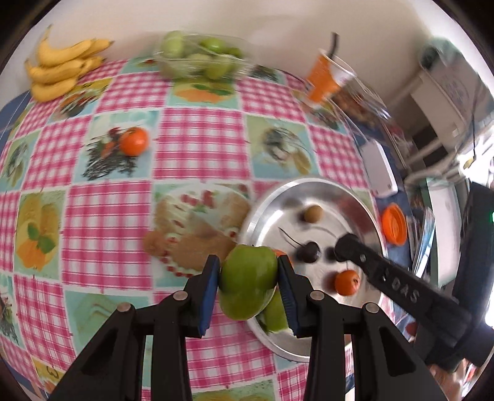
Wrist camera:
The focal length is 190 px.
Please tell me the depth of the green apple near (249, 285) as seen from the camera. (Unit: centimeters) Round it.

10 centimeters.

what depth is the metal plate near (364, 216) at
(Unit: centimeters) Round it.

25 centimeters.

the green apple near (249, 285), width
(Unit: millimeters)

34 millimeters.

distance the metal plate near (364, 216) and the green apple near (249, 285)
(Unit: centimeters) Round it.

23 centimeters.

